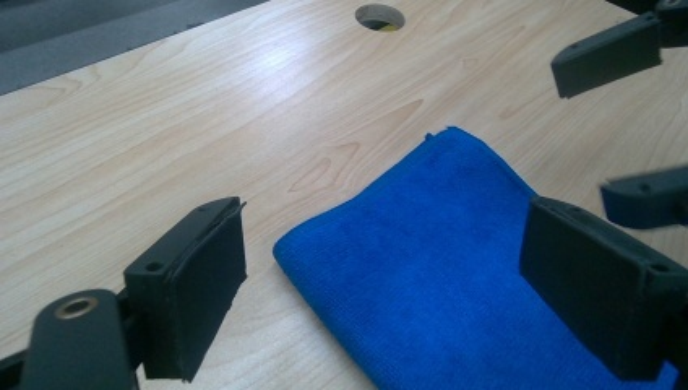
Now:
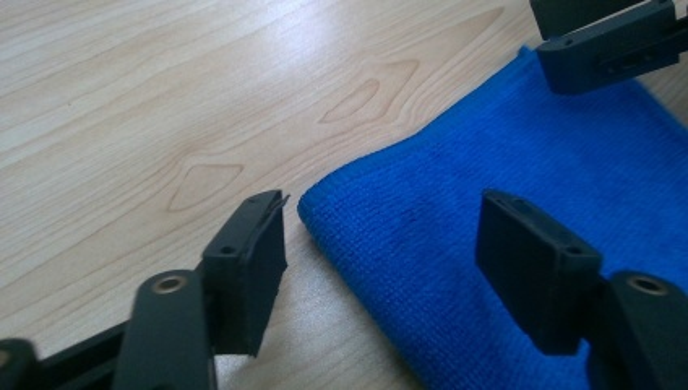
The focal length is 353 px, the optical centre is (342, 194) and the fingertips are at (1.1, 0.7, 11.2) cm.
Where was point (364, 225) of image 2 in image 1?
[313, 261]
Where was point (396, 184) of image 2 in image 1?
[336, 233]
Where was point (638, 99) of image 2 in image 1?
[500, 168]
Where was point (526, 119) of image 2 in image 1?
[430, 184]
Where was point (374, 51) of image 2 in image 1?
[327, 137]
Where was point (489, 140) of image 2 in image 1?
[404, 200]
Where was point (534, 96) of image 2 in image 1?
[435, 168]
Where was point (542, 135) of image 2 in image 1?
[441, 195]
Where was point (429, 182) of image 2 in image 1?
[359, 231]
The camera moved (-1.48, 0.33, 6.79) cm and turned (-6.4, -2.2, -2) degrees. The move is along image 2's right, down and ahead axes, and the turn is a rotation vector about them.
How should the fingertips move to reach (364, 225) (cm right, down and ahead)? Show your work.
Match in image 1: (313, 261)
Lens distortion: small
Without the rotation = (313, 261) rotated by (6.4, 2.2, 2) degrees = (325, 220)
Parallax in x = 325 - 364 = -39 px
Pixels from centre = 325 - 342 = -17 px
Depth = (focal length * move right - pixels from centre * move ahead) / parallax = (353 * (-1.48) - (-17) * 6.79) / (-39) = (-522.44 - (-115.43)) / (-39) = -407.01 / (-39) = 10.4 cm
Right of the camera = (x - centre x) * depth / focal length = (364 - 342) * 10.4 / 353 = 0.6 cm
Down from the camera = (y - centre y) * depth / focal length = (225 - 194) * 10.4 / 353 = 0.9 cm
From the fingertips = (right, down, depth) - fingertips = (0.6, 0.9, 10.4) - (1.1, 0.7, 11.2) = (-0.5, 0.2, -0.8) cm
Between the fingers? yes
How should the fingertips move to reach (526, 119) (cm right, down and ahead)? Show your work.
Match in image 1: (430, 184)
Lens distortion: small
Without the rotation = (430, 184) rotated by (6.4, 2.2, 2) degrees = (446, 147)
Parallax in x = 446 - 526 = -80 px
Pixels from centre = 446 - 342 = 104 px
Depth = (focal length * move right - pixels from centre * move ahead) / parallax = (353 * (-1.48) - 104 * 6.79) / (-80) = (-522.44 - 706.16) / (-80) = -1228.6 / (-80) = 15.4 cm
Right of the camera = (x - centre x) * depth / focal length = (526 - 342) * 15.4 / 353 = 8.0 cm
Down from the camera = (y - centre y) * depth / focal length = (119 - 194) * 15.4 / 353 = -3.3 cm
From the fingertips = (right, down, depth) - fingertips = (8.0, -3.3, 15.4) - (1.1, 0.7, 11.2) = (6.9, -4.0, 4.2) cm
Between the fingers? no
